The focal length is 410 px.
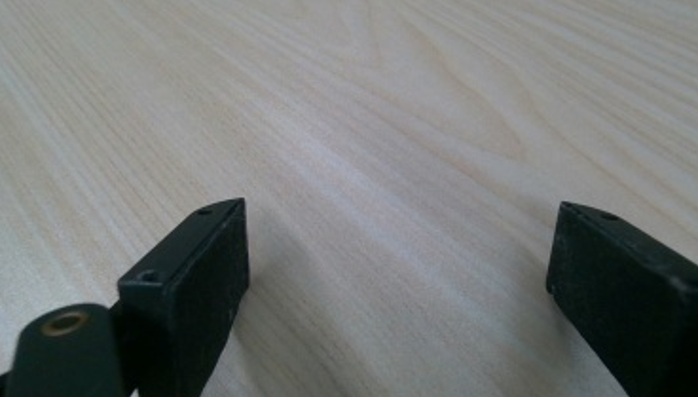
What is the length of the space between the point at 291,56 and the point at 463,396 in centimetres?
11.9

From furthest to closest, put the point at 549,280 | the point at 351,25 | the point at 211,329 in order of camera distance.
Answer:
the point at 351,25 → the point at 549,280 → the point at 211,329

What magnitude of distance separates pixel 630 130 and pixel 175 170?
0.14 m

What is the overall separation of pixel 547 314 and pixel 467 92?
74 mm

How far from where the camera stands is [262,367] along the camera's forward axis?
9.8 centimetres

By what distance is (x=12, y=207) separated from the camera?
0.12m

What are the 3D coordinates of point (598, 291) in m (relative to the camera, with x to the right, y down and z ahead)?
(0.047, 0.017, 0.076)

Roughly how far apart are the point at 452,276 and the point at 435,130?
0.05 metres

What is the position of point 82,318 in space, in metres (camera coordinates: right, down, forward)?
(-0.036, 0.016, 0.057)

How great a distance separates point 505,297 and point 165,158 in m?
0.10

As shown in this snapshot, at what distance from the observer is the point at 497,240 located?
0.11 metres

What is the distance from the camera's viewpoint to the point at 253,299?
0.10 metres

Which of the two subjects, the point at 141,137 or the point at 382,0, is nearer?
the point at 141,137

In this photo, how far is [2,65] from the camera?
0.491ft

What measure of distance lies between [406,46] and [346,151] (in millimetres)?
50

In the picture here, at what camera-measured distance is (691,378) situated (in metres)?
0.06

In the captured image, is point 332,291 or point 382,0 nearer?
point 332,291

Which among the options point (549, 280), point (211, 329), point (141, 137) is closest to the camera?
point (211, 329)

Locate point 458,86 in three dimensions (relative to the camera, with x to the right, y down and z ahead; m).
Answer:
(0.037, -0.038, 0.137)

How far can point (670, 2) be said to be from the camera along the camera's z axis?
154 mm

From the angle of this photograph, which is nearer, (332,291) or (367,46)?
(332,291)

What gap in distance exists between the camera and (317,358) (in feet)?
0.32

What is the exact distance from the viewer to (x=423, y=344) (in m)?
0.10
